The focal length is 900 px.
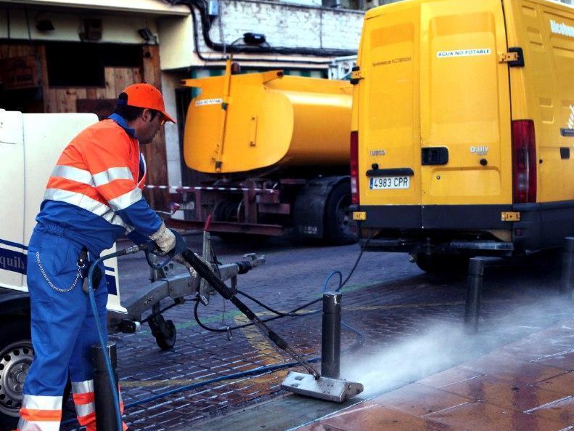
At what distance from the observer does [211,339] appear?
7.24 m

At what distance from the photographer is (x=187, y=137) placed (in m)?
14.4

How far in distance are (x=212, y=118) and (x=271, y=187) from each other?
55.8 inches

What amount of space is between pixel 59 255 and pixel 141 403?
1536mm

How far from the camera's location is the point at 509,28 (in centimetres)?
762

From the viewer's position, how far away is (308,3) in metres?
21.4

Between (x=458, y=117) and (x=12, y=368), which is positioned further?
(x=458, y=117)

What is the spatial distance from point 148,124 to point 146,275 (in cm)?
657

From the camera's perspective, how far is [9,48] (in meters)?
16.6

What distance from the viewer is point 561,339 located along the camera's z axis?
6471 millimetres

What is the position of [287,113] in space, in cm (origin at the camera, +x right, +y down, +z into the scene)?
(1, -146, 1294)

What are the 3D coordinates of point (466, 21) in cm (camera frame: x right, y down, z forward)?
(160, -173, 788)

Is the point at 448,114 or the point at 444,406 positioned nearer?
the point at 444,406

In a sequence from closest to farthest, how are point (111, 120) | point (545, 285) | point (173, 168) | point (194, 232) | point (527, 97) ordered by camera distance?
1. point (111, 120)
2. point (527, 97)
3. point (545, 285)
4. point (194, 232)
5. point (173, 168)

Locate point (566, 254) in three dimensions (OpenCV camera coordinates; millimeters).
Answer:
(2512, 347, 7931)

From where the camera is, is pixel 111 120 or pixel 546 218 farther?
pixel 546 218

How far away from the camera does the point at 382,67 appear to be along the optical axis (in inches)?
333

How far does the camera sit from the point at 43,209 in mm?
4407

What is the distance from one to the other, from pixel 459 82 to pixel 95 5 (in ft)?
34.8

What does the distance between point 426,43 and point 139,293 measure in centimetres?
369

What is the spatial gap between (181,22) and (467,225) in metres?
12.3

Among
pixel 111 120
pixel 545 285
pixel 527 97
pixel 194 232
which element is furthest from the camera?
pixel 194 232

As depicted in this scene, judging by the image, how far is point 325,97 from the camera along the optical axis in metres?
13.6
